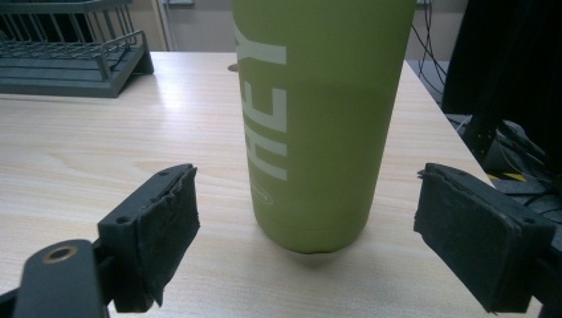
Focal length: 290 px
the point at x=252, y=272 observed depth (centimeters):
15.2
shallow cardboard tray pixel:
Shallow cardboard tray not found.
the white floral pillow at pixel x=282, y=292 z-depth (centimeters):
Not in view.
